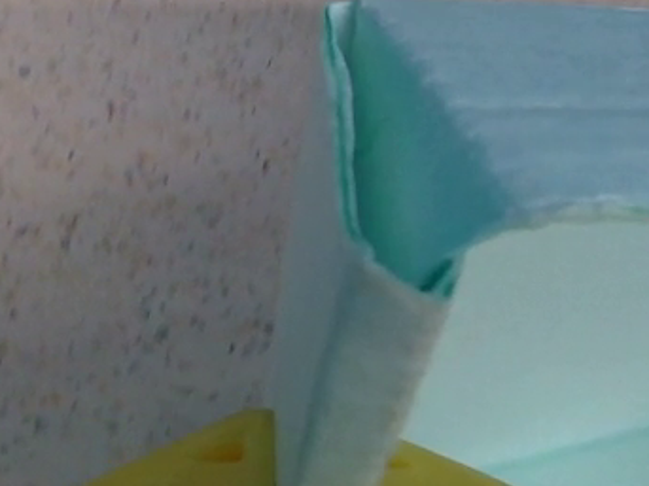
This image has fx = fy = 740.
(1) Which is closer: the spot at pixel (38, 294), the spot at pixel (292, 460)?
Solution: spot at pixel (292, 460)
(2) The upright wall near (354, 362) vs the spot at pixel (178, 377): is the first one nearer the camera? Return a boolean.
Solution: true
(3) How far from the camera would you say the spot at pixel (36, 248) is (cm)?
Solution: 19.4
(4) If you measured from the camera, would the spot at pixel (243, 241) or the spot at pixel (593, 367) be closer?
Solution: spot at pixel (593, 367)
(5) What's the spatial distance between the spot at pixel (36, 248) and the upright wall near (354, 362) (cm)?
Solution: 16.1
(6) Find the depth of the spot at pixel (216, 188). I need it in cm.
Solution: 21.4
